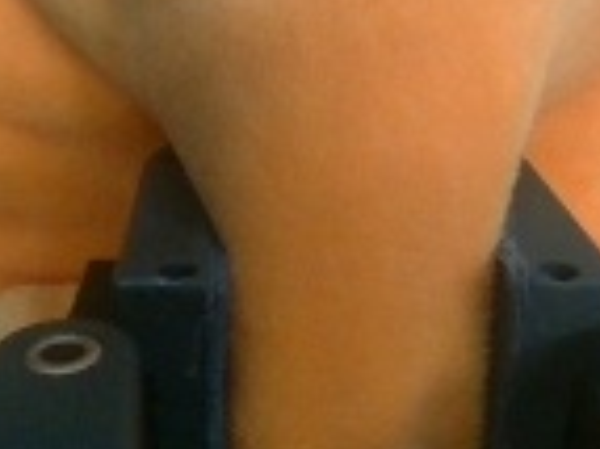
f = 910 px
Checking: how far is the spot at pixel (367, 115) from my camera right now?
a: 0.035 m
b: 0.079 m
c: 0.053 m
d: 0.118 m
Answer: b
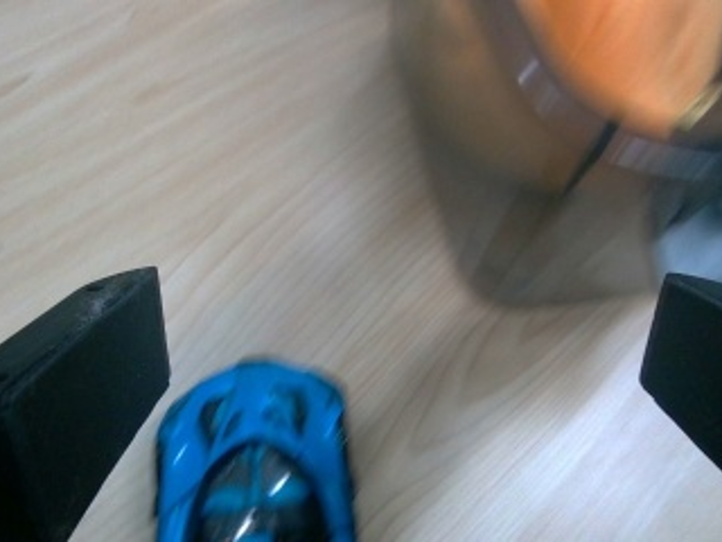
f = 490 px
Checking: how far is the blue toy car at (256, 464) from my camera right now?
a: 0.353 m
b: 0.161 m
c: 0.034 m
d: 0.074 m
Answer: b
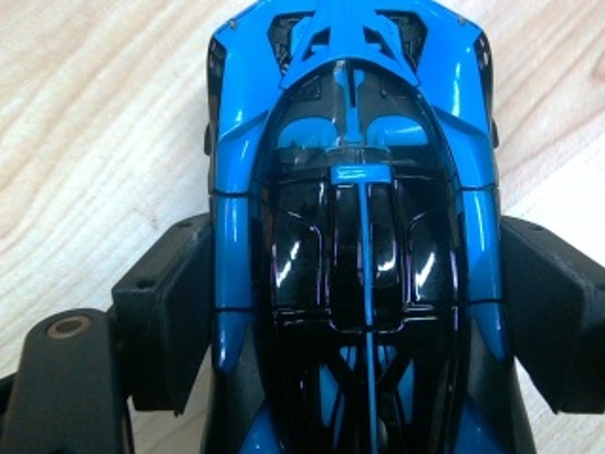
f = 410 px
Checking: how far is the spot at pixel (396, 371) from my camera right now?
a: 0.131 m
b: 0.078 m
Answer: b
